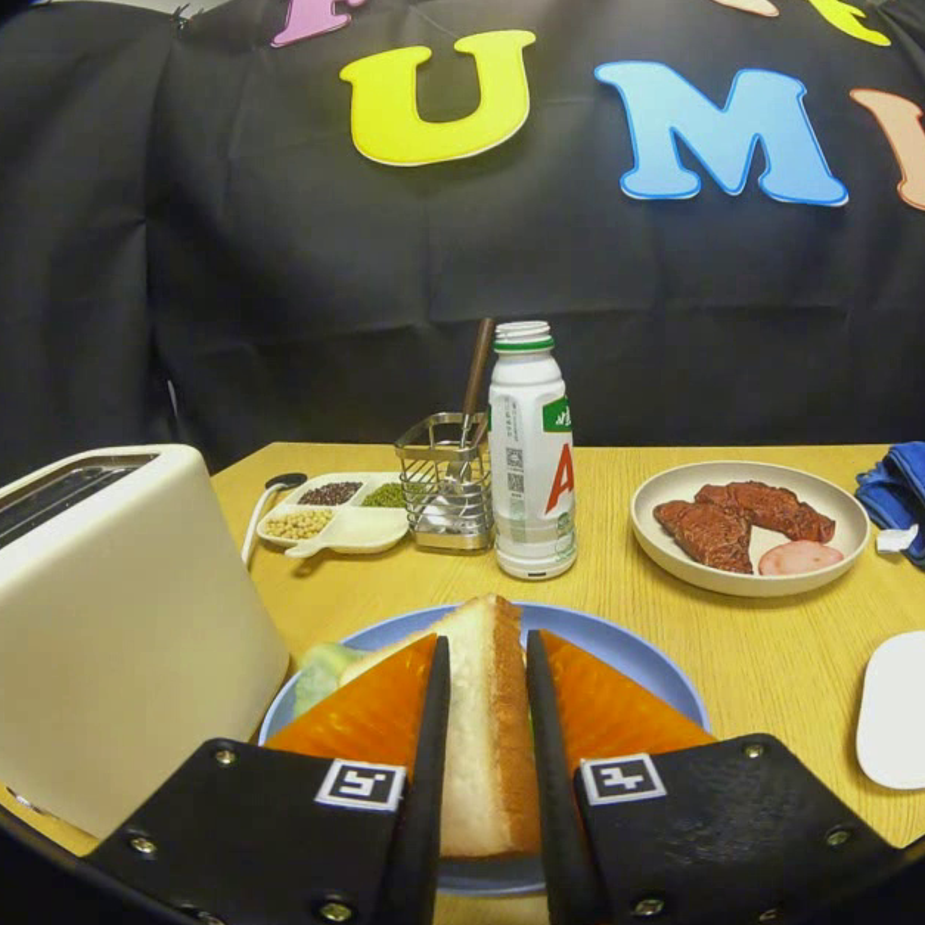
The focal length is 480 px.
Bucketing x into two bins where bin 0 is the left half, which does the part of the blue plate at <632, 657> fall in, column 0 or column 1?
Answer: column 1
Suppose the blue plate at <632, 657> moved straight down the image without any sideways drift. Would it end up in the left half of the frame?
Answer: no
